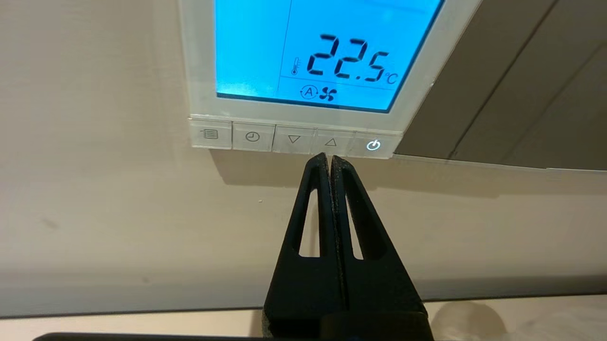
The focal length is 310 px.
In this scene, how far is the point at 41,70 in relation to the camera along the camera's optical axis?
0.366ft

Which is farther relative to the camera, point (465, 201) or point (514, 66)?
point (465, 201)

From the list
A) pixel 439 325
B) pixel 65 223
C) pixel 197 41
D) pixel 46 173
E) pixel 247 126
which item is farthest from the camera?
pixel 439 325

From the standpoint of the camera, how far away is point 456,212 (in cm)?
21.5

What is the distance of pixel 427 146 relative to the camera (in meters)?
0.139

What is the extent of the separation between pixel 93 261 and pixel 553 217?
346mm

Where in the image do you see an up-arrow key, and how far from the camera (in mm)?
(330,142), 129 mm

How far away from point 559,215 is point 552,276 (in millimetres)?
150

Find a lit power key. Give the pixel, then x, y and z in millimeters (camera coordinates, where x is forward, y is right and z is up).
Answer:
[373, 145], at (132, 30, 13)

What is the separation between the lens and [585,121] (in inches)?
5.34

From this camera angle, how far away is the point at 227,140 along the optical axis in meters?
0.122

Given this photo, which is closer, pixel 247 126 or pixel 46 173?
pixel 247 126

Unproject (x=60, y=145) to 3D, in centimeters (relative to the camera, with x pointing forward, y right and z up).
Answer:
(13.8, -11.1, 1.3)

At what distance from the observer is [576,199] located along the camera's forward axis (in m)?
0.215

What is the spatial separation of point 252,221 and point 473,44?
152mm

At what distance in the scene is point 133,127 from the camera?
0.135 meters

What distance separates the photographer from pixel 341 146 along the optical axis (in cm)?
13.0

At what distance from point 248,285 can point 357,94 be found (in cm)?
22.1

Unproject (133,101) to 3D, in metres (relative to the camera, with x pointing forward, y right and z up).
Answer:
(0.125, -0.069, 0.030)
